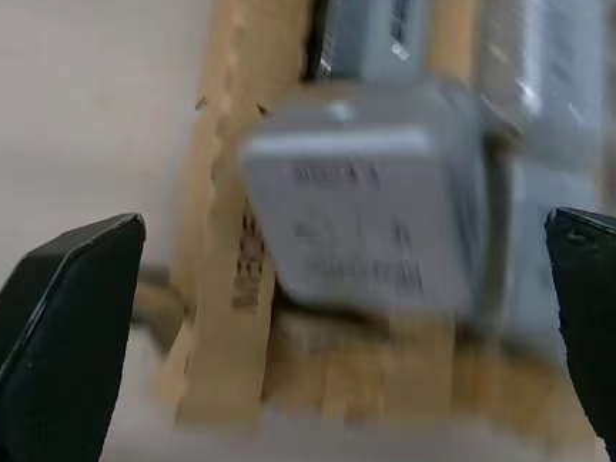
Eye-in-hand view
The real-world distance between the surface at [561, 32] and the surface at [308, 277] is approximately 9 centimeters.
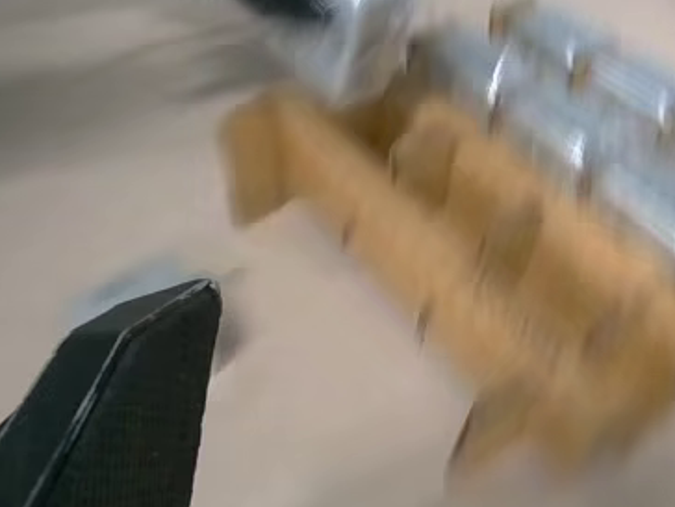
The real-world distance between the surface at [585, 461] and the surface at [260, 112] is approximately 17 centimeters.
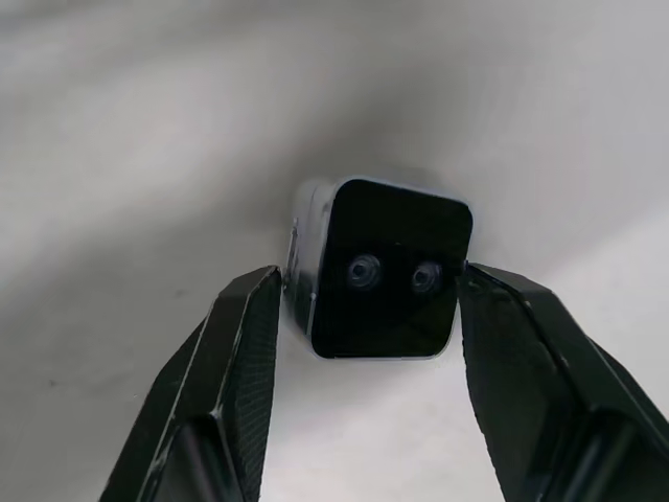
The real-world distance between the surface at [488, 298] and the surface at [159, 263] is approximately 7 centimeters.
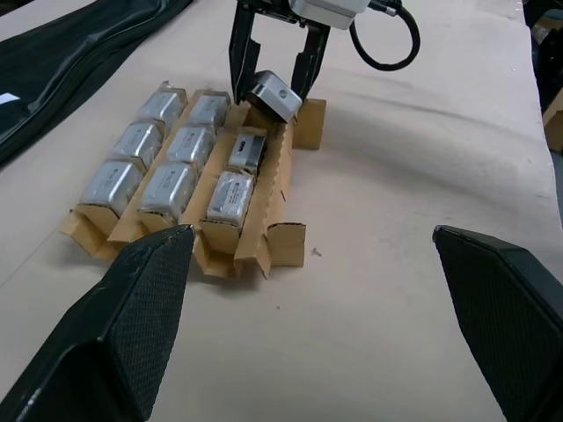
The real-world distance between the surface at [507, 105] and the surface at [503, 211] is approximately 16 centimeters.
